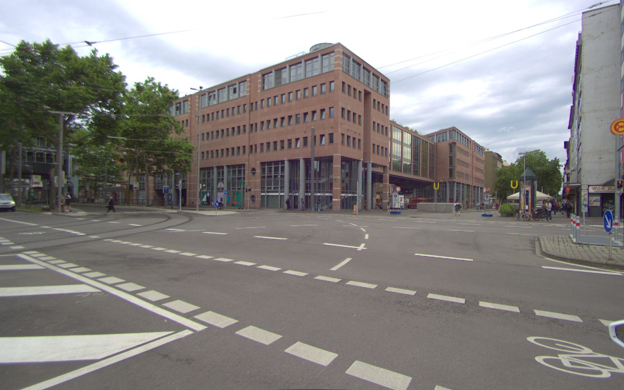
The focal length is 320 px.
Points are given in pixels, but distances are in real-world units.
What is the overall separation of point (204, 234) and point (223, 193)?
42.9m

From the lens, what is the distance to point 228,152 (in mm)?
52155

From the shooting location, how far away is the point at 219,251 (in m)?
8.12

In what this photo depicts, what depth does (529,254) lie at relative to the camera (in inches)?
363

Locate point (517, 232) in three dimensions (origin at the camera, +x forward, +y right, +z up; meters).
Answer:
(16.14, 10.27, -1.68)

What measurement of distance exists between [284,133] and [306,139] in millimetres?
4033

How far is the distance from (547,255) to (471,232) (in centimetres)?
599

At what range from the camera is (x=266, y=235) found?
1155 cm

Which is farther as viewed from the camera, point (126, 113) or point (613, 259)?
point (126, 113)

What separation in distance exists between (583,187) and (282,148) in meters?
35.8

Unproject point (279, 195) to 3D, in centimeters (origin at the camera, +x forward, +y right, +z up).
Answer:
(4584, -507, 25)

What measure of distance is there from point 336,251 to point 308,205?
116ft

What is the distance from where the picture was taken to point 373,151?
47.3 meters

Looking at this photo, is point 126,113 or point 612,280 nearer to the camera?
point 612,280

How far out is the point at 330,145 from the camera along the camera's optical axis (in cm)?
3992

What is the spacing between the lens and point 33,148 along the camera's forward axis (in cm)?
5193

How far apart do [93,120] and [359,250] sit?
33.1 metres

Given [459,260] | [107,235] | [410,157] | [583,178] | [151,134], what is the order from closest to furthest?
[459,260]
[107,235]
[583,178]
[151,134]
[410,157]

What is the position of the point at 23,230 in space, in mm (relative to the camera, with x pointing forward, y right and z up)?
(12256, -11153, -1221)

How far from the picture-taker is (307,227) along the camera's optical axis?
14508 millimetres

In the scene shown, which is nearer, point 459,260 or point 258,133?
point 459,260

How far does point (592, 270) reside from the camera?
23.4 ft

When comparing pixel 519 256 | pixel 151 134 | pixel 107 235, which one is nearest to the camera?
pixel 519 256
